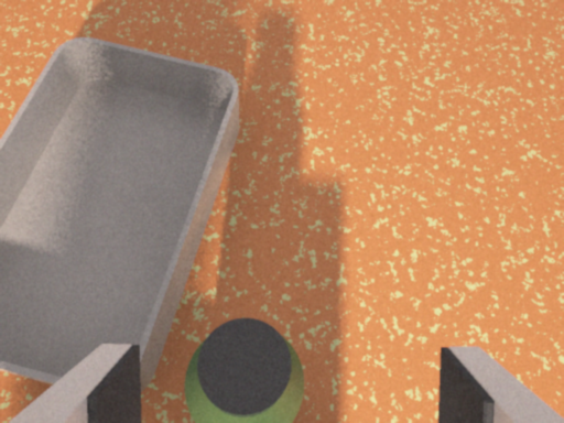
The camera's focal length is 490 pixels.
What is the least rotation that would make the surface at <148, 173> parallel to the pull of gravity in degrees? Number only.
90
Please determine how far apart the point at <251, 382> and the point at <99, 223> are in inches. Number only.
8.5
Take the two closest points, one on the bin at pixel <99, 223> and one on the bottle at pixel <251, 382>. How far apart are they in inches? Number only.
1.3
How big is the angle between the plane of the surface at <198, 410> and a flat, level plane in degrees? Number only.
70
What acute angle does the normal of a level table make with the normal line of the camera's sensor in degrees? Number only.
26
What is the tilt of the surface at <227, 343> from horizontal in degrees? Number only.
0
